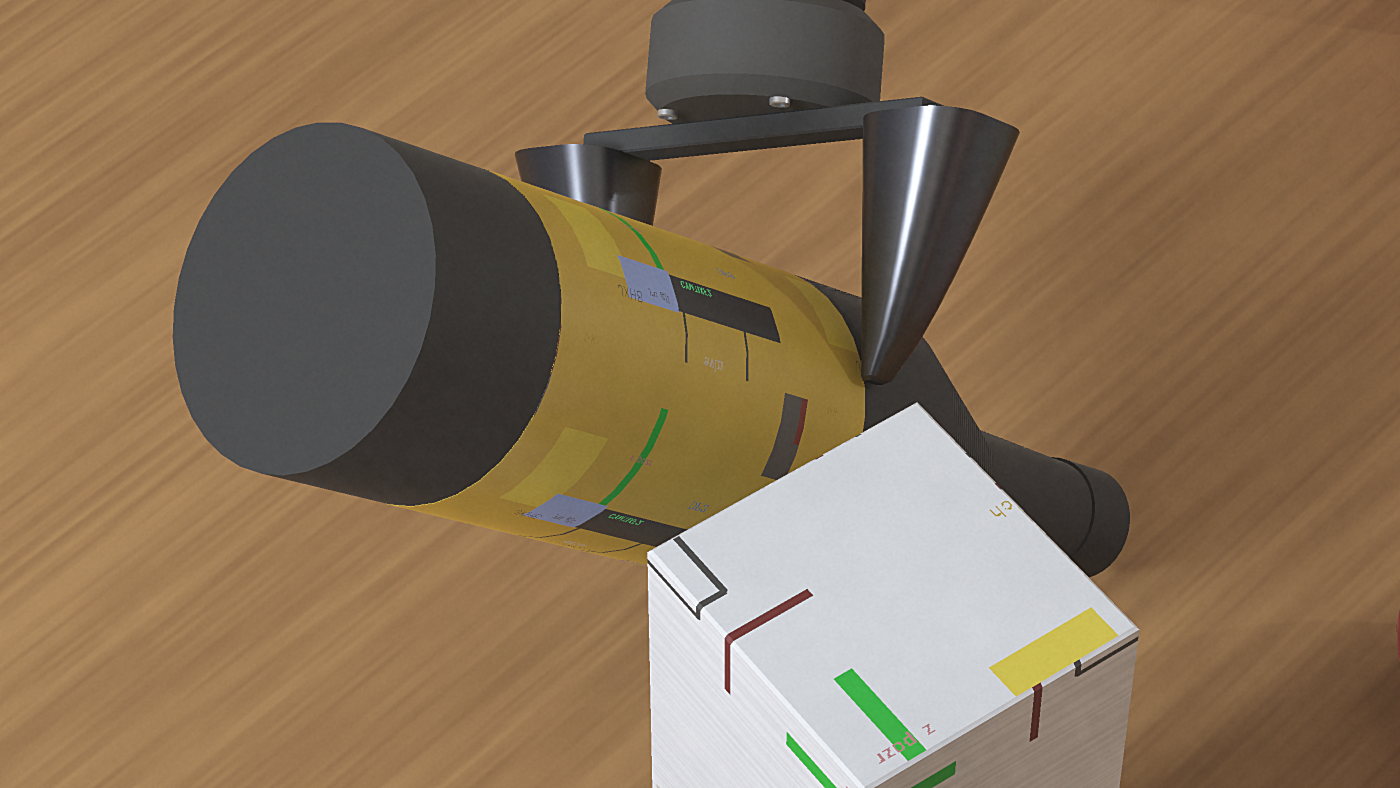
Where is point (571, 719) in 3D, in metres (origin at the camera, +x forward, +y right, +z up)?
(1.090, -0.034, -0.085)

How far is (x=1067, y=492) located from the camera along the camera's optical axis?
107.4 cm

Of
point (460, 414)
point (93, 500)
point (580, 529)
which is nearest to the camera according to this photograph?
point (460, 414)

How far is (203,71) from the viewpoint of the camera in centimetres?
124.6

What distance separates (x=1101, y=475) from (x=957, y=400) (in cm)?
9.9

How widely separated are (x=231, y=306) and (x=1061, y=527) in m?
0.274

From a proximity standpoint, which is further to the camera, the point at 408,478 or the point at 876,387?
the point at 876,387

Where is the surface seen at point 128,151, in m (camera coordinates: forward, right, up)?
(1.225, -0.169, 0.072)

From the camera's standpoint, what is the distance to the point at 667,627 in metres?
0.888

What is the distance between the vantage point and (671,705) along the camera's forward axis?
907 mm

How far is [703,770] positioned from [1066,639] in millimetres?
95

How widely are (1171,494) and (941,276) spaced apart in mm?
199

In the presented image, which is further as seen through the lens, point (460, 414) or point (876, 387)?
point (876, 387)

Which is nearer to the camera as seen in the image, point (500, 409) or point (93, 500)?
point (500, 409)

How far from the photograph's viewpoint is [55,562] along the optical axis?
1.125 m

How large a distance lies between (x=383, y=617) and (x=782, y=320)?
0.681 feet

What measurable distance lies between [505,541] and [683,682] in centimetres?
24.0

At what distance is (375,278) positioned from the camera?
86.2 cm

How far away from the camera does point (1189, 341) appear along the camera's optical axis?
3.855 feet

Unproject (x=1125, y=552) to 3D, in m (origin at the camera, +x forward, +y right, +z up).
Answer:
(1.126, 0.115, -0.043)

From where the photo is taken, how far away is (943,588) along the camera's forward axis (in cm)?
87.0

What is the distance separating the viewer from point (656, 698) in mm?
913

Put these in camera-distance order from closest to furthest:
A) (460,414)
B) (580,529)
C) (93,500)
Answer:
1. (460,414)
2. (580,529)
3. (93,500)
